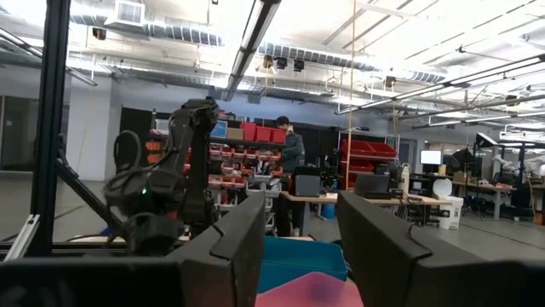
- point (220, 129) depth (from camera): 234 cm
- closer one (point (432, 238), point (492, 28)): point (432, 238)
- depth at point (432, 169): 476 cm
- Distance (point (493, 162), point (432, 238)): 601 cm
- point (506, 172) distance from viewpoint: 473 cm
